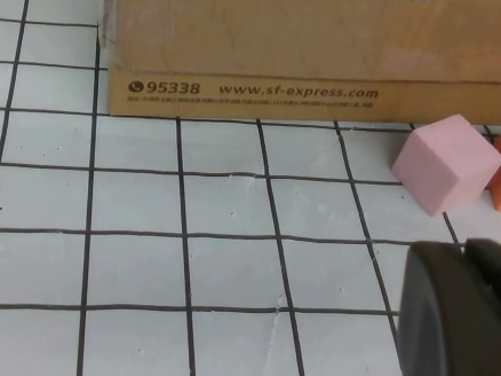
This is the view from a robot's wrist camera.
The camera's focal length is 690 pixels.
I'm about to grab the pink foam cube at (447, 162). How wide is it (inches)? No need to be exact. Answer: Just about 2in.
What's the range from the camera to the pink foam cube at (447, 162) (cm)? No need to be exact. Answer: I'd say 36cm.
